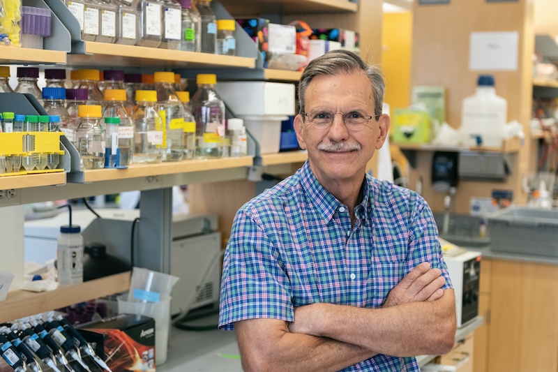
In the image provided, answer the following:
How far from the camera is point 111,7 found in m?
1.83

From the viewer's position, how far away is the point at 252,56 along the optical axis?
2.42m

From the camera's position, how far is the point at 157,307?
2.32 meters

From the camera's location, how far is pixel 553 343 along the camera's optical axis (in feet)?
12.9

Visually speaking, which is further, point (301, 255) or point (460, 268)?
point (460, 268)

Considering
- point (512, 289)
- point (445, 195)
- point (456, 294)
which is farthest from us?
point (445, 195)

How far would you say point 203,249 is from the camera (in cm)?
297

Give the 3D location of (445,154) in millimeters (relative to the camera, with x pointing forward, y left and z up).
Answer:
(4660, -1141, 215)

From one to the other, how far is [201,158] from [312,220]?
0.63 metres

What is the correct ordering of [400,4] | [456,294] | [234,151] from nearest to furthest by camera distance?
[234,151] < [456,294] < [400,4]

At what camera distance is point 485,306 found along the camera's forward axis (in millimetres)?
4113

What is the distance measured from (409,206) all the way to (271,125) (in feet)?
2.77

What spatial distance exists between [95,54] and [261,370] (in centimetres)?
92

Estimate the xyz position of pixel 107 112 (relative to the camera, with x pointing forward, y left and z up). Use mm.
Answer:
(1938, 489, 211)

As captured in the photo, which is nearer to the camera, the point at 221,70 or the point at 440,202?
the point at 221,70

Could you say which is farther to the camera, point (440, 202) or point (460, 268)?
point (440, 202)

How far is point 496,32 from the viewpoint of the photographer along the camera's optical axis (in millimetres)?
4551

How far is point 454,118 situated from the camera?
4.70 meters

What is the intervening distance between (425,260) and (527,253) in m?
2.47

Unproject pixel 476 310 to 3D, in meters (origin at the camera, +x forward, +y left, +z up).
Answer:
(3.03, -0.88, -0.56)

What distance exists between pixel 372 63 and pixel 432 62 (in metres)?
2.98

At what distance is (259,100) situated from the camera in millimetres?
2465

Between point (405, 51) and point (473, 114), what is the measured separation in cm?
275
